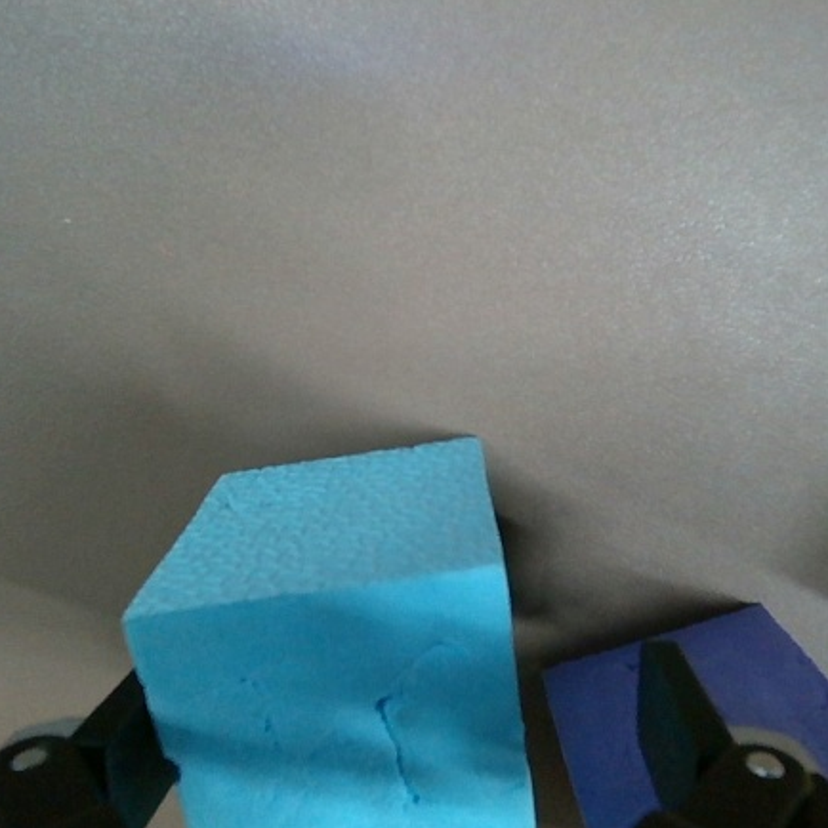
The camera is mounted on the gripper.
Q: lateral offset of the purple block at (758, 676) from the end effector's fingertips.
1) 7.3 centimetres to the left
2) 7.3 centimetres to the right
2
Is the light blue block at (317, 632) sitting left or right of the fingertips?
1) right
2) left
2
